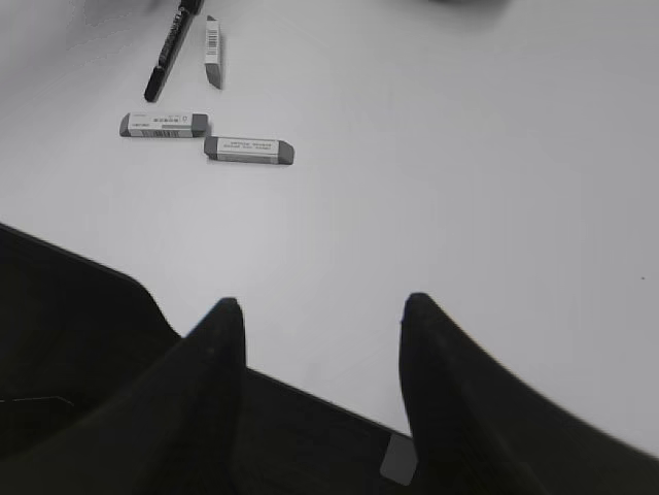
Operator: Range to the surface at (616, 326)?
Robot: 0.336 m
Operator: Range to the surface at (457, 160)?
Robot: 0.384 m
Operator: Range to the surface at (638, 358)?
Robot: 0.328 m
